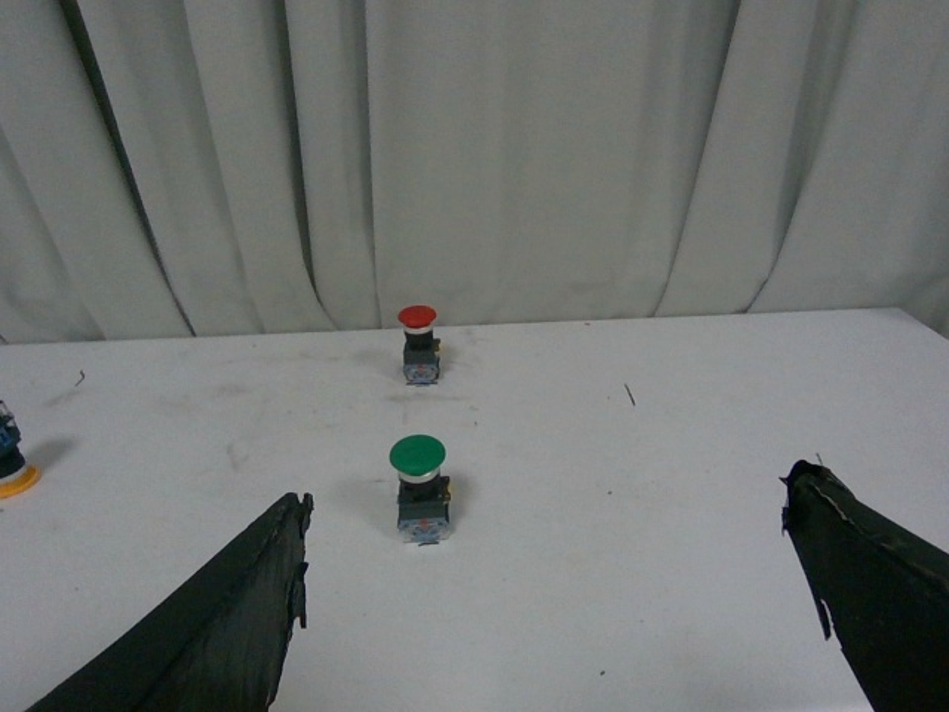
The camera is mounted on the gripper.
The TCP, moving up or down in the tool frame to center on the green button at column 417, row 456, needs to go 7.7 in down.
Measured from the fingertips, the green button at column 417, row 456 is 12.8 in away.
